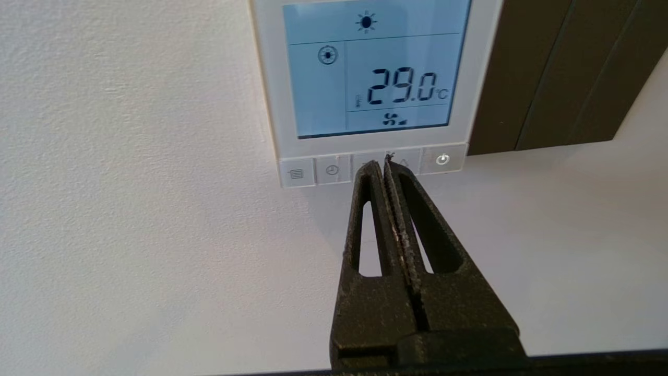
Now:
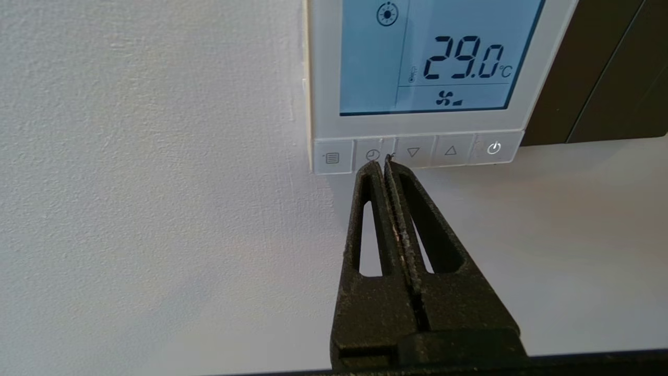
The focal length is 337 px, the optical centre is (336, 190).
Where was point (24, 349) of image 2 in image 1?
[54, 341]
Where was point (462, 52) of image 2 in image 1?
[399, 80]
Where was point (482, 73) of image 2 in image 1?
[421, 96]
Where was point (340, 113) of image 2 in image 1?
[298, 136]
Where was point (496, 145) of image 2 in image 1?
[444, 156]
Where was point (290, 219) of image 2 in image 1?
[272, 224]
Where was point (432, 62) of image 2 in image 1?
[373, 91]
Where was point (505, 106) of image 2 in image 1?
[447, 123]
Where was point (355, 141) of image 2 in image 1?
[314, 159]
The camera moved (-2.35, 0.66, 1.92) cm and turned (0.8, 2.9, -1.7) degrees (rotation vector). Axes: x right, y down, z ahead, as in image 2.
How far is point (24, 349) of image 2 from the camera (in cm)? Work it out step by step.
In image 1: (54, 341)
Lens distortion: small
With the camera's turn undone = (54, 341) rotated by (-0.8, -2.9, 1.7) degrees = (17, 345)
Disparity in x = 17 - 24 = -7 px, too small to triangulate
Depth by eye ≈ 19.0 cm
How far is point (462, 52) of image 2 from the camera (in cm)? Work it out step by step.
In image 1: (399, 80)
Lens distortion: small
With the camera's turn undone = (399, 80) rotated by (-0.8, -2.9, 1.7) degrees = (384, 88)
Disparity in x = 384 - 462 = -78 px
Pixels from centre = 384 - 336 = 48 px
Depth = (focal length × move right - pixels from centre × move ahead) / disparity = (337 × (-2.35) - 48 × 1.92) / (-78) = (-791.95 - 92.16) / (-78) = -884.11 / (-78) = 11.3 cm
